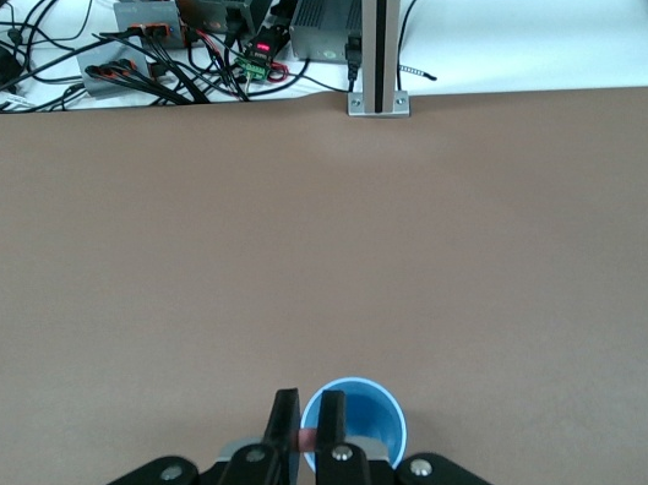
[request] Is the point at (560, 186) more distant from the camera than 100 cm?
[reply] No
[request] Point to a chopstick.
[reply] No chopstick in this image
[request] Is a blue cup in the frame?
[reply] Yes
